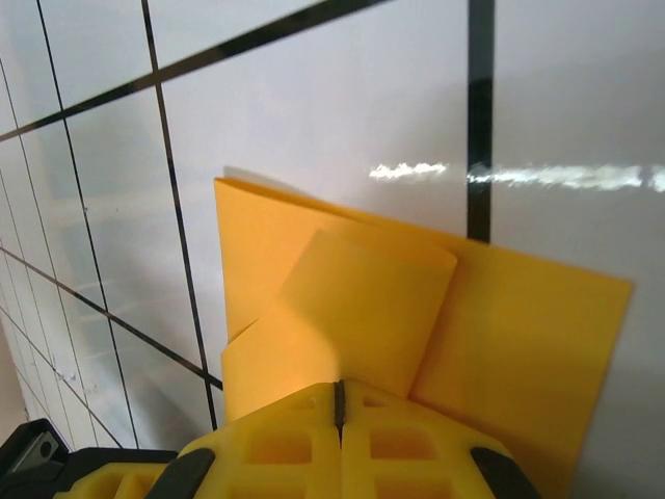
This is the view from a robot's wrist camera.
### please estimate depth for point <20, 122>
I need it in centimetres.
Point <20, 122> has a depth from the camera of 24.7 centimetres.

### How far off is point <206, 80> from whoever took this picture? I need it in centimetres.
Measured from the camera, point <206, 80> is 10.5 centimetres away.

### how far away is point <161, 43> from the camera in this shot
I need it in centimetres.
The distance between the lens and point <161, 43> is 11.6 centimetres.

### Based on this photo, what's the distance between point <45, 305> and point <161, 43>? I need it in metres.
Straight-line distance, point <45, 305> to point <161, 43>: 0.300 metres.

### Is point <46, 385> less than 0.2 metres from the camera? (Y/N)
N

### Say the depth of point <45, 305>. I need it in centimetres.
The camera sees point <45, 305> at a depth of 33.0 centimetres.

